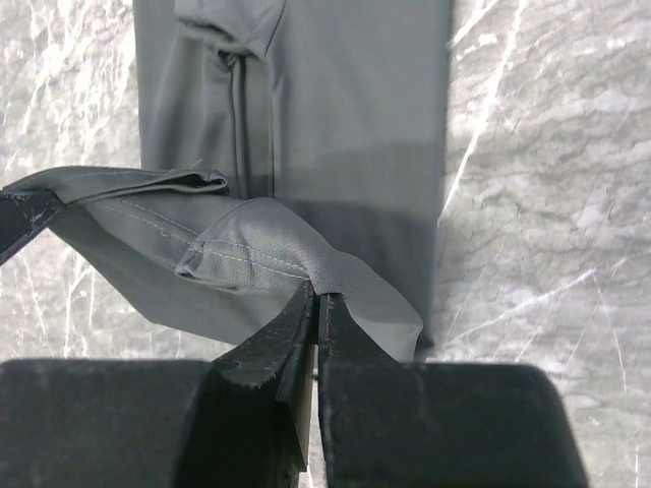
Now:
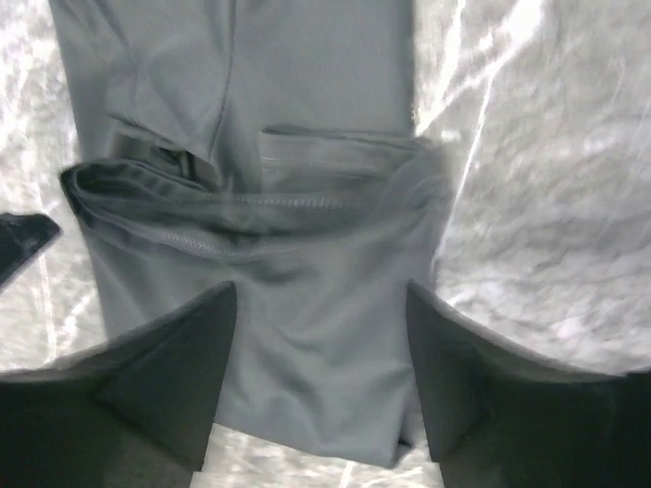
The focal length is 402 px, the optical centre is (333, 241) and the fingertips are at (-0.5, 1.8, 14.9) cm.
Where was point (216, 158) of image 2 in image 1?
[271, 55]
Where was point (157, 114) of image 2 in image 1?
[223, 13]
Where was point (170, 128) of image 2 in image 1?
[234, 24]
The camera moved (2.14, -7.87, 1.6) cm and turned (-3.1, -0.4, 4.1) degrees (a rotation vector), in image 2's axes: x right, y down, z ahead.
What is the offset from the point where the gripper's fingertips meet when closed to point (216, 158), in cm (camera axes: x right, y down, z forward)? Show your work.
Same point in image 1: (271, 55)
Lens distortion: small
Without the rotation = (271, 55) rotated by (3.1, 0.4, -4.1) degrees = (258, 33)
Shift in y = 33 - 158 = -125 px
Pixels from centre = 33 - 241 = -208 px
Depth = (focal length · move down - pixels from centre · move ahead) / shift = (402 · (-7.87) - (-208) · 1.6) / (-125) = (-3163.74 - (-332.8)) / (-125) = -2830.94 / (-125) = 22.6 cm
Right of the camera = (x - centre x) · depth / focal length = (216 - 333) · 22.6 / 402 = -6.6 cm
Down from the camera = (y - centre y) · depth / focal length = (158 - 241) · 22.6 / 402 = -4.7 cm
From the fingertips = (right, down, depth) - fingertips = (-6.6, -4.7, 22.6) - (-0.5, 1.8, 14.9) = (-6.1, -6.5, 7.7) cm
If I closed now, would that point be between the fingertips? no
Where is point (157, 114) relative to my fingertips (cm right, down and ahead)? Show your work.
Same point in image 1: (223, 13)
Lens distortion: small
Without the rotation = (223, 13) rotated by (3.1, 0.4, -4.1) degrees = (205, -7)
Shift in y = -7 - 114 = -121 px
Pixels from centre = -7 - 241 = -248 px
Depth = (focal length · move down - pixels from centre · move ahead) / shift = (402 · (-7.87) - (-248) · 1.6) / (-121) = (-3163.74 - (-396.8)) / (-121) = -2766.94 / (-121) = 22.9 cm
Right of the camera ≈ -10.1 cm
Down from the camera ≈ -7.3 cm
From the fingertips = (right, down, depth) - fingertips = (-10.1, -7.3, 22.9) - (-0.5, 1.8, 14.9) = (-9.6, -9.1, 8.0) cm
If I closed now, would that point be between the fingertips? no
